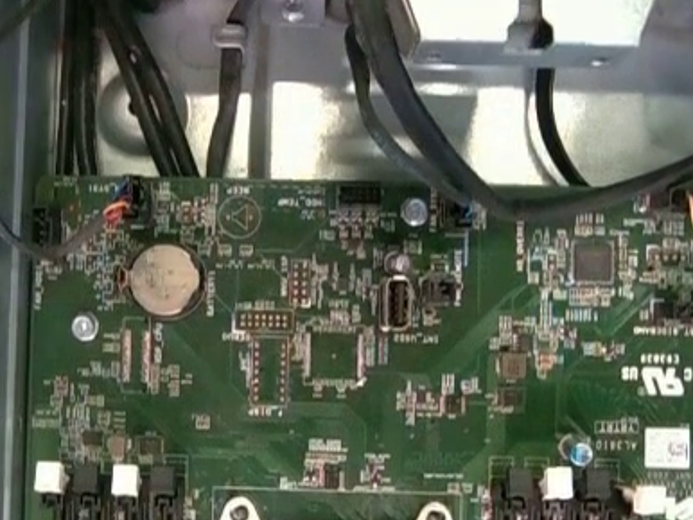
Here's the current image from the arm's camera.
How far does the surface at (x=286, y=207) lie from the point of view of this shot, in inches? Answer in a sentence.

The surface at (x=286, y=207) sits 8.2 in from the camera.

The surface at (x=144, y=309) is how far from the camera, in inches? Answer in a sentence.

Relative to the camera, the surface at (x=144, y=309) sits at a depth of 7.8 in.

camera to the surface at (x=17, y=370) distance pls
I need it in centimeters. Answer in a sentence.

The camera is separated from the surface at (x=17, y=370) by 19.4 cm.

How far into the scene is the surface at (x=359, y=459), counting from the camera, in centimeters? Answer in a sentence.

In this image, the depth of the surface at (x=359, y=459) is roughly 20.2 cm.

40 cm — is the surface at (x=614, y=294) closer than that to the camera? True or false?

True

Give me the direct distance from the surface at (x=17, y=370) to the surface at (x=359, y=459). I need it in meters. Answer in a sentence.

The real-world distance between the surface at (x=17, y=370) and the surface at (x=359, y=459) is approximately 0.101 m.

